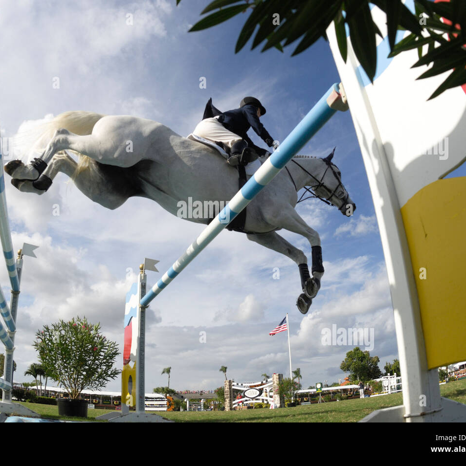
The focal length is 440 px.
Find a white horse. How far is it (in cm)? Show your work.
Location: (178, 180)
Edge pixels: (33, 137), (348, 215)
Span in pixels = sqrt((348 - 33)^2 + (215 - 137)^2) = 325 px
Actual span ≈ 274.6 cm
Distance = focal length * actual span / span in pixels = 440 * 274.6 / 325 = 371.8 cm
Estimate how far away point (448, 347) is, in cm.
234.0
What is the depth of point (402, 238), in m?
2.544
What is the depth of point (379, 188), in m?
2.645
